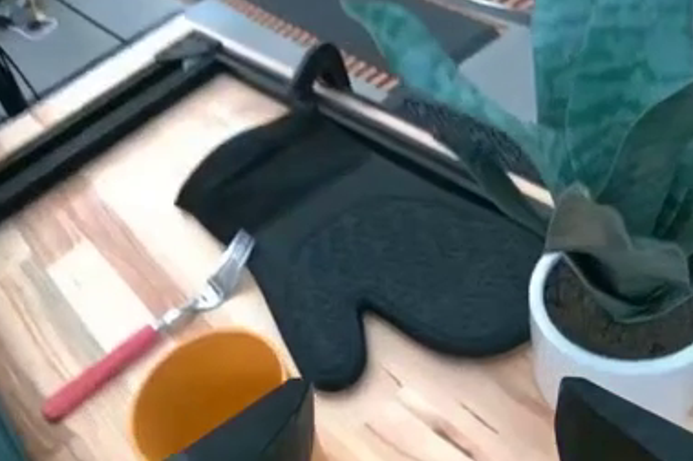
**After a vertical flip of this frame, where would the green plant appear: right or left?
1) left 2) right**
2

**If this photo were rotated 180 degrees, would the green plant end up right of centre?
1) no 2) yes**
1

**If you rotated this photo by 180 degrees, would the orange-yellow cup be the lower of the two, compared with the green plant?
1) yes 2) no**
2

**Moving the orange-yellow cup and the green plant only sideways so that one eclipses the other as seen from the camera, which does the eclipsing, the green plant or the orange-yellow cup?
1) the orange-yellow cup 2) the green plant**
2

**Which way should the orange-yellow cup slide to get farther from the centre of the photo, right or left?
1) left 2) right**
1

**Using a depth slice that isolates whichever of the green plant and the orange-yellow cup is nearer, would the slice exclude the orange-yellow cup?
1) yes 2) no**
1

